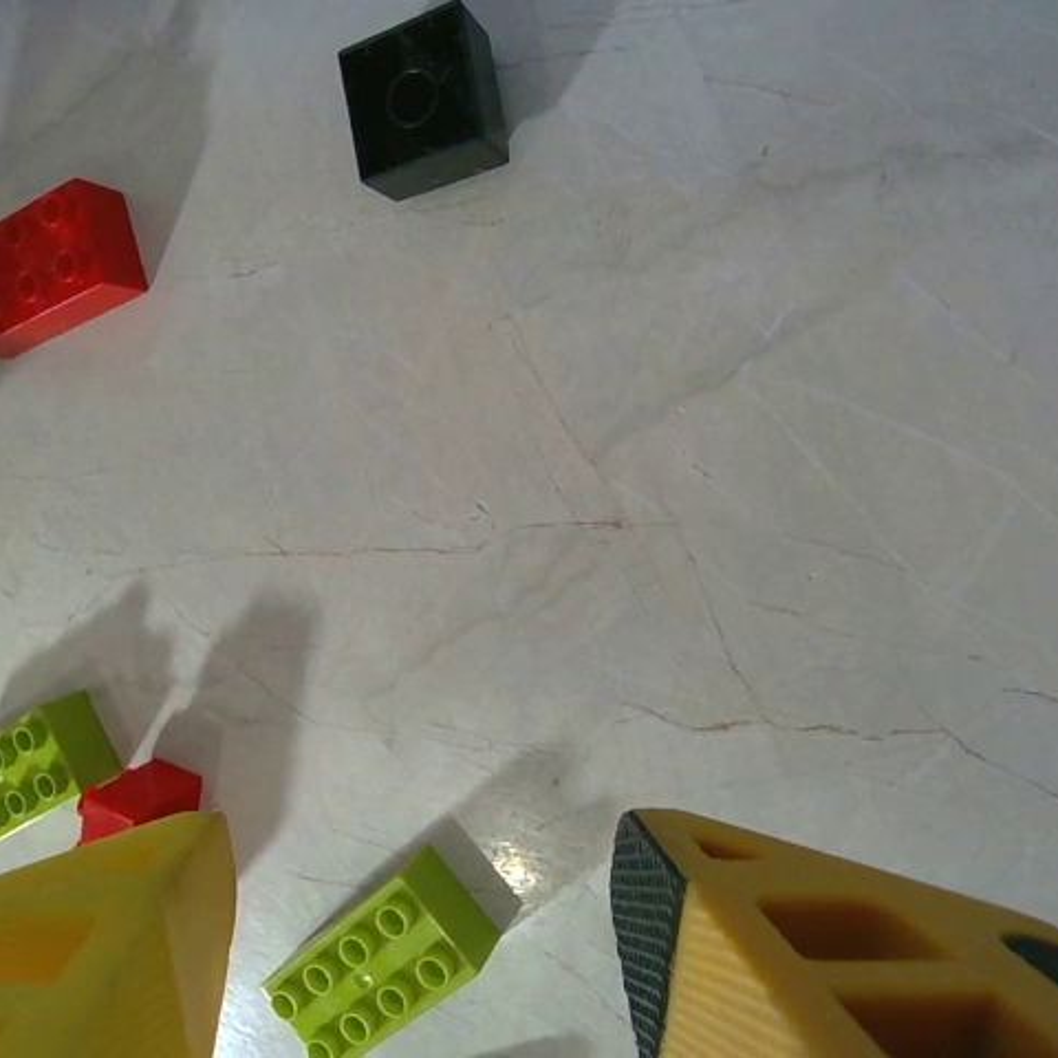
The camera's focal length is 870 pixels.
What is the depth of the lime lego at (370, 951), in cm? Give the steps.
True size ≈ 3.2 cm
Endpoints: (342, 915), (420, 1014)
Size in pixels = √((420 - 342)² + (1014 - 915)²) = 126 px
Depth = focal length · true size / size in pixels = 870 · 3.2 / 126 = 22.1 cm
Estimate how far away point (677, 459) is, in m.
0.203
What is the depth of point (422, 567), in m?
0.233
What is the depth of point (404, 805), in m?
0.244
